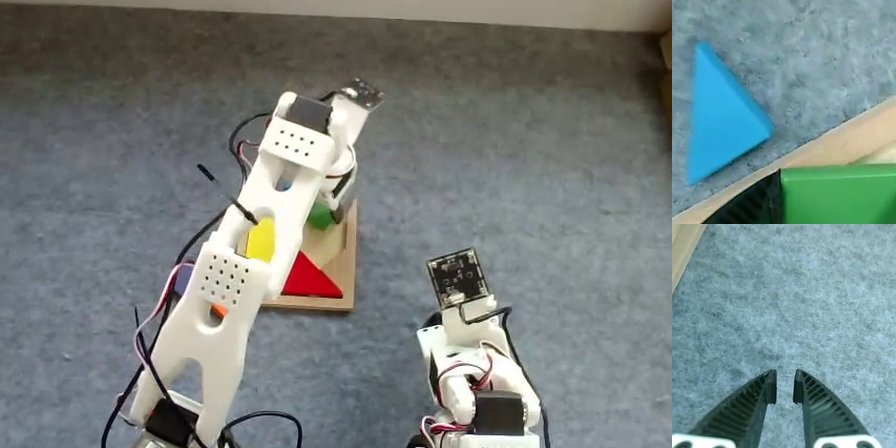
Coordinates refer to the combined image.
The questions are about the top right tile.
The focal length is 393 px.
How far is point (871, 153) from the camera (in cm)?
12.6
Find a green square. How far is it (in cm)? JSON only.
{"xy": [838, 222], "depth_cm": 12.0}
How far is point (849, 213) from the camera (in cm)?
11.9
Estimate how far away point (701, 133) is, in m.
0.121
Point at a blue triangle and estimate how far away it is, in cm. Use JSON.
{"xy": [719, 113], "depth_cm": 11.8}
